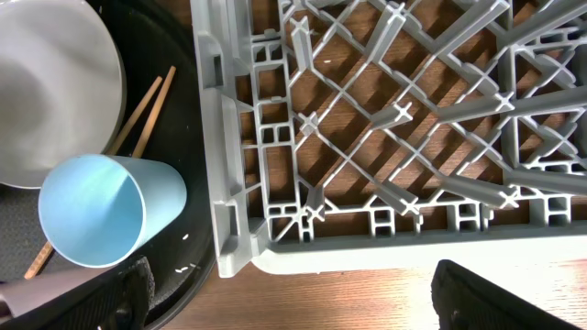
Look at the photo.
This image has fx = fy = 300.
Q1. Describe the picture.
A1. A light grey plastic rack lies on a wooden surface beside a dark tray holding a light blue cup, a pale round dish, another cup and thin wooden sticks.

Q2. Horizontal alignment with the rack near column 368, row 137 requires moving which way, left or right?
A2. right

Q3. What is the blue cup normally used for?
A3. It is normally used for holding drinks.

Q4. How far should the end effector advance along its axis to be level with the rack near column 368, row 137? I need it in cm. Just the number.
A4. 17.2

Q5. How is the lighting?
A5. The scene is well lit, with a bright patch on the wooden surface near the bottom.

